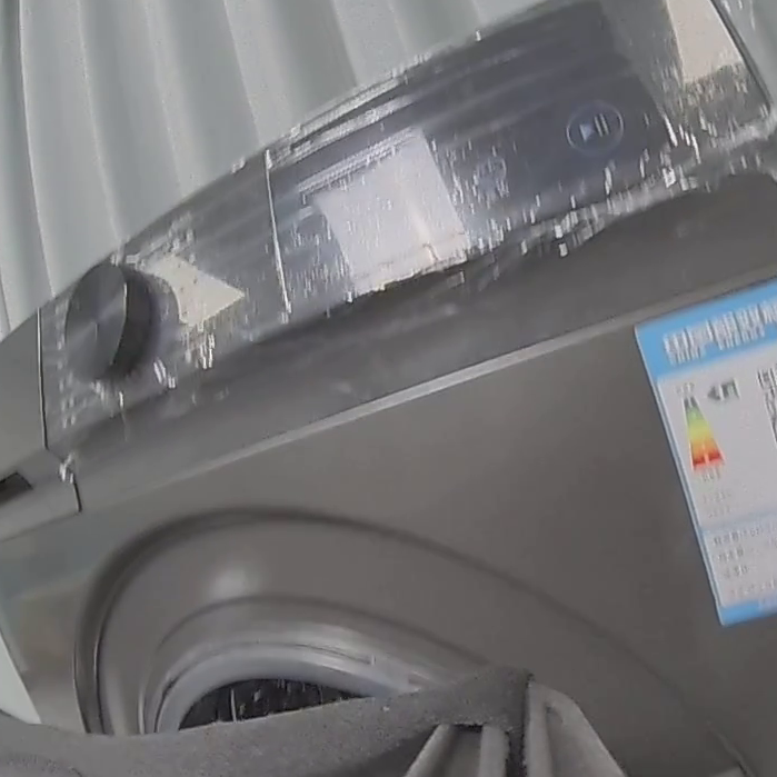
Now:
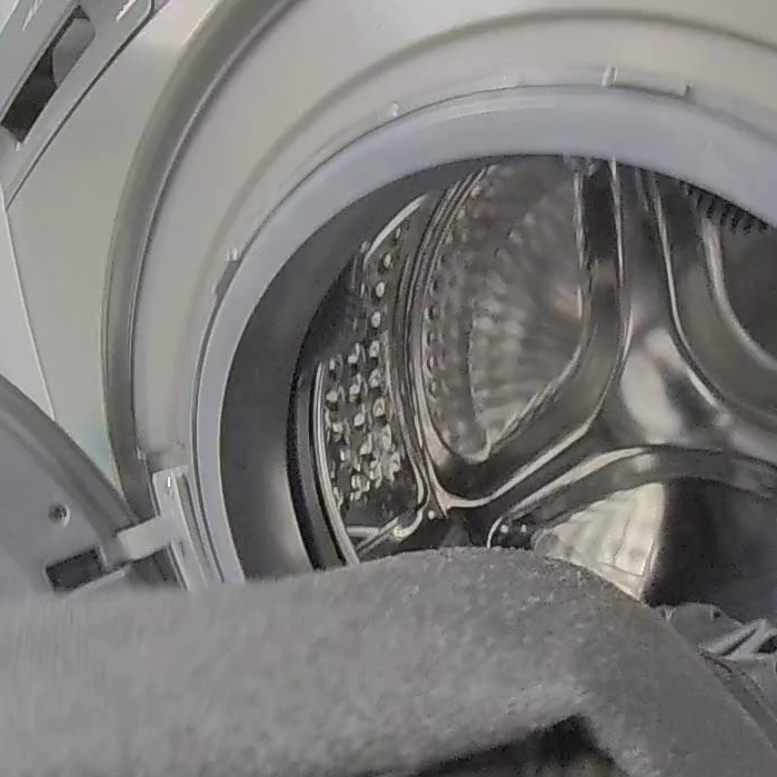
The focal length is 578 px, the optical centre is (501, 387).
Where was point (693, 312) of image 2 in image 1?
hidden
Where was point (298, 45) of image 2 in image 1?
[191, 569]
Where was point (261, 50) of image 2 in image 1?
[166, 560]
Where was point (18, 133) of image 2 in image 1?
out of view
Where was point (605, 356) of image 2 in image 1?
hidden
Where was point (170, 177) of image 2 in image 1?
[113, 605]
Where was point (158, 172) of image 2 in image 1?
[104, 601]
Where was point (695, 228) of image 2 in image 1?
hidden
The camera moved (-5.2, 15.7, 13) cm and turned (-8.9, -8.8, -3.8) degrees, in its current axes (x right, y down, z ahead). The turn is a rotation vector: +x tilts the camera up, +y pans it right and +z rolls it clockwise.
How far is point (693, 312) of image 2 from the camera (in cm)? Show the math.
Same point in image 1: hidden, so can't triangulate
Depth by eye ≈ 40.8 cm
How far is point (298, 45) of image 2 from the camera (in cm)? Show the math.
Same point in image 1: (191, 569)
Lens distortion: too large to triangulate
Depth by eye ≈ 17.4 cm
